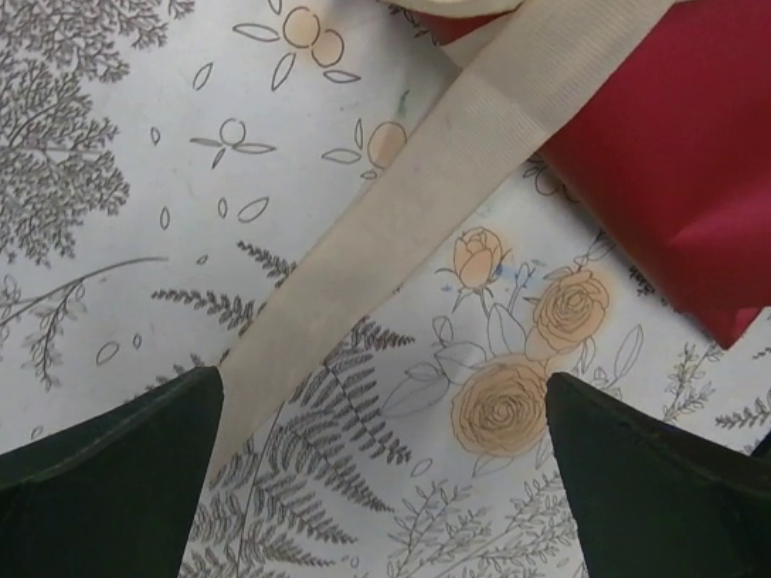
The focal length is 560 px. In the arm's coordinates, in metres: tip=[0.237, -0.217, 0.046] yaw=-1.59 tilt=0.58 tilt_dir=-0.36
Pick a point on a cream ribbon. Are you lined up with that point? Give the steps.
Cream ribbon: pixel (583, 20)
Where the gripper would land: (364, 344)
Gap right in the image ~ 0.035 m
Gap up in the image ~ 0.085 m
Image right, in the arm's axes = (cos(yaw), sin(yaw)) = (cos(-1.59), sin(-1.59)) = (-0.019, -1.000)
Image up, in the arm's axes = (-sin(yaw), cos(yaw)) = (1.000, -0.019)
Move = gap right * image right + gap up * image up = 0.035 * (-0.019, -1.000) + 0.085 * (1.000, -0.019) = (0.084, -0.037) m
Goal = tip + move = (0.237, -0.217) + (0.084, -0.037) = (0.321, -0.254) m
Distance to move = sqrt(0.084**2 + (-0.037)**2) = 0.092 m
Lined up (within 0.02 m)? 0.092 >= 0.02, so no
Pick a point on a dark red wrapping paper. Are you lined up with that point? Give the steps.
Dark red wrapping paper: pixel (707, 155)
Where the gripper would land: (364, 344)
Gap right in the image ~ 0.077 m
Gap up in the image ~ 0.058 m
Image right, in the arm's axes = (cos(yaw), sin(yaw)) = (cos(-1.59), sin(-1.59)) = (-0.019, -1.000)
Image up, in the arm's axes = (-sin(yaw), cos(yaw)) = (1.000, -0.019)
Move = gap right * image right + gap up * image up = 0.077 * (-0.019, -1.000) + 0.058 * (1.000, -0.019) = (0.057, -0.078) m
Goal = tip + move = (0.237, -0.217) + (0.057, -0.078) = (0.294, -0.295) m
Distance to move = sqrt(0.057**2 + (-0.078)**2) = 0.097 m
Lined up (within 0.02 m)? 0.097 >= 0.02, so no
